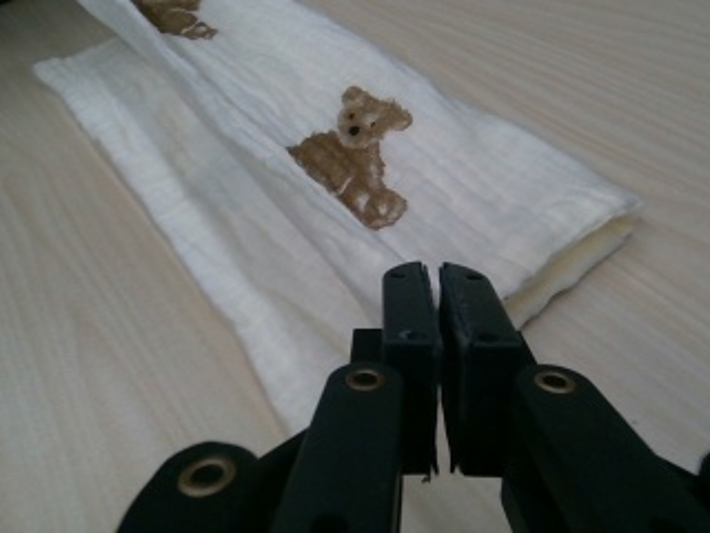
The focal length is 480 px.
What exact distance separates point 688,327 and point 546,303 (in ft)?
0.144

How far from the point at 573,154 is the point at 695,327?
84 millimetres

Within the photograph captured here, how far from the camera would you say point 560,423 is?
6.0 cm

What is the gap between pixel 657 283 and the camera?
156mm

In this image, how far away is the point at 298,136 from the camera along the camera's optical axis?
22.3 cm

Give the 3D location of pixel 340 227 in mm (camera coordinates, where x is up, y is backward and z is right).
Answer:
(15, -184, -5)

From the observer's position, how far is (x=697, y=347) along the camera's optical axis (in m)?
0.142

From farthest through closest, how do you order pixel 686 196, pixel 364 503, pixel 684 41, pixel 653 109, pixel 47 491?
pixel 684 41 > pixel 653 109 > pixel 686 196 > pixel 47 491 > pixel 364 503

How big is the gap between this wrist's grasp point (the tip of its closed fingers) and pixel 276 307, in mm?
76

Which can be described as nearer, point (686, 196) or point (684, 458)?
point (684, 458)

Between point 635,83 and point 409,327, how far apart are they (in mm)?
206

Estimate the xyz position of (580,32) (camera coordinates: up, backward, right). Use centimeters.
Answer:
(12.3, -24.5, 11.8)

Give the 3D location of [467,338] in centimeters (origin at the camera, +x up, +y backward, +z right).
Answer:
(-1.1, -7.5, 1.8)

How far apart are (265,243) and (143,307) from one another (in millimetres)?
50

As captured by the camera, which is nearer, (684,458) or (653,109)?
(684,458)

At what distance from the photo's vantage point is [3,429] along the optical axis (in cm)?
16.2

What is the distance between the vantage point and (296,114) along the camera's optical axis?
0.234 m

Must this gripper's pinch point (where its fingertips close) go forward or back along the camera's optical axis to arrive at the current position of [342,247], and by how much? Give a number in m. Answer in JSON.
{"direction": "forward", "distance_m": 0.067}

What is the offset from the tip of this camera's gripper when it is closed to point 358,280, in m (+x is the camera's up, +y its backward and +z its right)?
(0.001, -0.059, -0.014)

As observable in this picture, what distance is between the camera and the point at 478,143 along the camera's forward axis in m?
0.202

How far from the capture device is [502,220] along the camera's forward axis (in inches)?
7.00

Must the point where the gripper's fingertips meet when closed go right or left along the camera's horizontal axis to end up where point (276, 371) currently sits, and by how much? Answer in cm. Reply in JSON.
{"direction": "left", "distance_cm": 4.1}

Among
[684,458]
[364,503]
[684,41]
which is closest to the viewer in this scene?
[364,503]

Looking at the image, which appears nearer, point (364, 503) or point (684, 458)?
point (364, 503)

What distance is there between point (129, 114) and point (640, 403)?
259 millimetres

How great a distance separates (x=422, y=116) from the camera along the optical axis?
0.704 ft

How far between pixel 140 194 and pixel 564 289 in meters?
0.180
